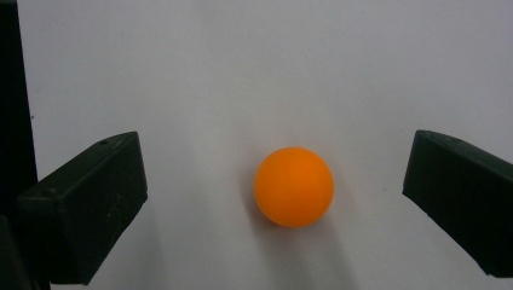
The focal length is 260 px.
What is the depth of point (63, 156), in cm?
16.0
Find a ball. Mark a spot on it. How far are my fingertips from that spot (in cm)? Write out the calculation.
Where the fingertips would meet: at (276, 160), depth: about 11.2 cm
Ball: at (294, 186), depth: about 12.2 cm
Forward = object depth - fingertip depth = 12.2 - 11.2 = 1.0 cm
Right of the fingertips: about 0.9 cm
Down from the fingertips: about 1.3 cm
Total distance = sqrt(forward^2 + right^2 + down^2) = sqrt(1.0^2 + 0.9^2 + 1.3^2) = 1.9 cm
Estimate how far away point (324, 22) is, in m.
0.199
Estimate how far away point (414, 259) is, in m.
0.143
